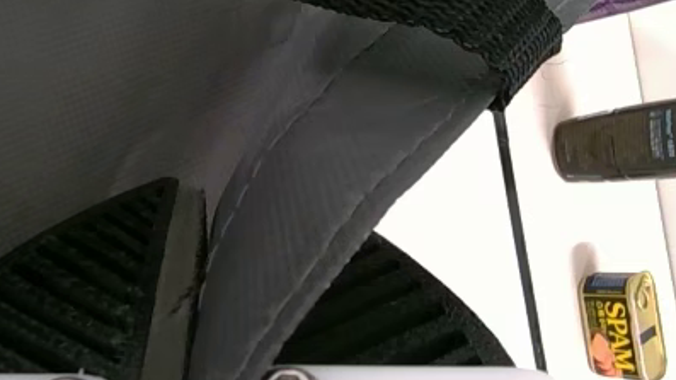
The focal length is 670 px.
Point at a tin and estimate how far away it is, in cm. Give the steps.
Position in the image: (622, 319)
Edge pixels: (614, 274), (630, 378)
Size in pixels = sqrt((630 - 614)**2 + (378 - 274)**2) = 105 px
True size ~ 9.3 cm
Depth = focal length * true size / size in pixels = 670 * 9.3 / 105 = 59.3 cm
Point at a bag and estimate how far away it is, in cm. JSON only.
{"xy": [198, 21], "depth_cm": 22.0}
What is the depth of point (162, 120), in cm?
21.2
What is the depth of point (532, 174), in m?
0.593
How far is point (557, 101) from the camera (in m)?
0.632
